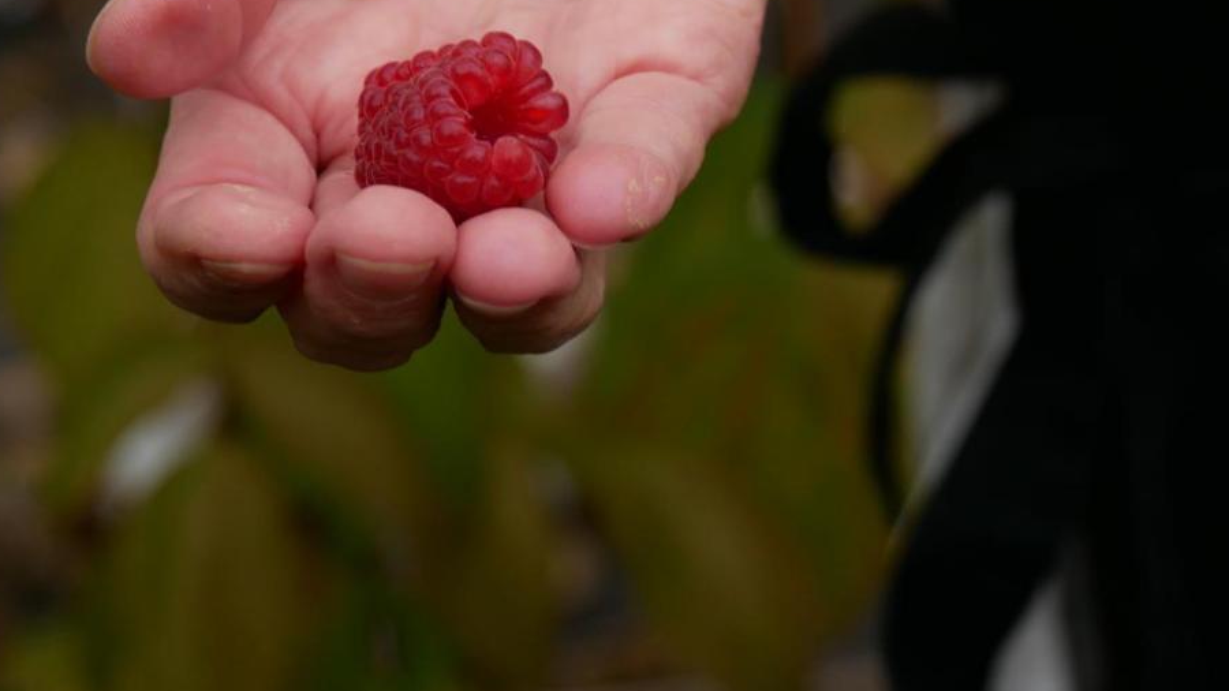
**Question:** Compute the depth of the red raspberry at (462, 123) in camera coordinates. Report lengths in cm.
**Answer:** It's roughly 28.9 cm from the lens.

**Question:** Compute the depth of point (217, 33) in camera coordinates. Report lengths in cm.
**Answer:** It's roughly 27.0 cm from the lens.

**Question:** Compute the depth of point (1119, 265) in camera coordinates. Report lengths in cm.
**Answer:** It's roughly 36.5 cm from the lens.

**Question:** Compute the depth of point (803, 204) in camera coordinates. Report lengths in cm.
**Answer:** It's roughly 39.9 cm from the lens.

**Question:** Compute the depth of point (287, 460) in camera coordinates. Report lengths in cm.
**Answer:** It's roughly 41.5 cm from the lens.

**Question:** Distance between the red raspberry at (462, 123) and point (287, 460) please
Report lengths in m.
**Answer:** They're about 0.140 m apart.

